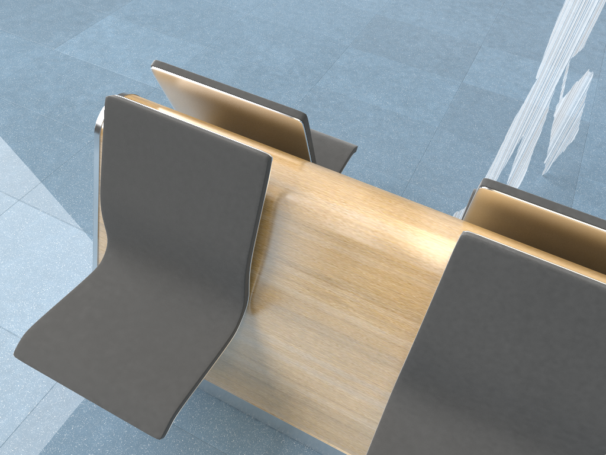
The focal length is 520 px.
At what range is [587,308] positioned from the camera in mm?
1086

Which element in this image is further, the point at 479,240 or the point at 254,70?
the point at 254,70

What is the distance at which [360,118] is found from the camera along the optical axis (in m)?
2.84

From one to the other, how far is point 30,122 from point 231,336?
183 centimetres

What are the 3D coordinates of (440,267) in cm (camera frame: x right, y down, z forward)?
(33, 10, 126)

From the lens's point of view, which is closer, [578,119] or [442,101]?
[578,119]

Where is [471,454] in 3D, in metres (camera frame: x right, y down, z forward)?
(0.43, 0.58, 1.33)

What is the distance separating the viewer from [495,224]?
1.39 m

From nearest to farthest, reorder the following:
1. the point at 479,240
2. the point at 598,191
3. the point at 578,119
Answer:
the point at 479,240
the point at 578,119
the point at 598,191

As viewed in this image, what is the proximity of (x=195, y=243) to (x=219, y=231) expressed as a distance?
0.32 ft

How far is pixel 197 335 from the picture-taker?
4.93 ft

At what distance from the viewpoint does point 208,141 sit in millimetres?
1302

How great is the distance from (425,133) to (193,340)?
1.81m

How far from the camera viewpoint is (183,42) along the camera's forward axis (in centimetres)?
322

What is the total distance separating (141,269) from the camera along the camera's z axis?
161cm

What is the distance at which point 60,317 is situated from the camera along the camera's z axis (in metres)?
1.49

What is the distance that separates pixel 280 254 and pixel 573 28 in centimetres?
128

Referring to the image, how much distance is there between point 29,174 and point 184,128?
1456 mm

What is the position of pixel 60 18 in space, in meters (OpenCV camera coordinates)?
(-1.53, -1.32, 3.32)

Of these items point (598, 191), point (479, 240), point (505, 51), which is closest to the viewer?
point (479, 240)

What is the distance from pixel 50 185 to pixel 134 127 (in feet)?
4.02

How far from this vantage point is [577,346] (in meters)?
1.12

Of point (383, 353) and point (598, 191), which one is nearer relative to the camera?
point (383, 353)
